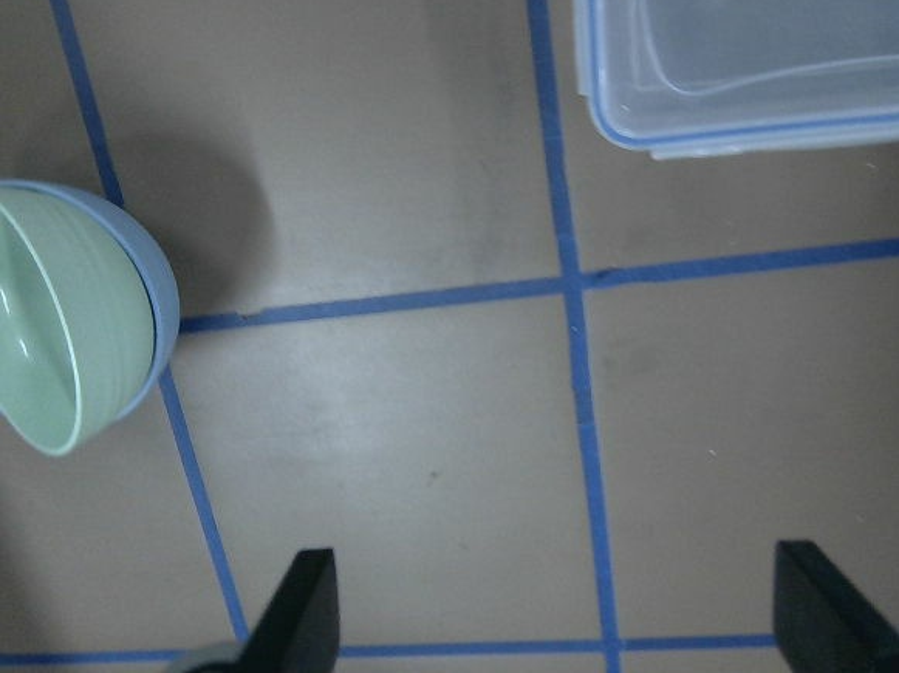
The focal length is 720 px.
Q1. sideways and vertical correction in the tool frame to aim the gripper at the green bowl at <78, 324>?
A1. 19.3 cm left / 3.4 cm up.

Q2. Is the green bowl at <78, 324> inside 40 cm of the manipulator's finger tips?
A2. Yes.

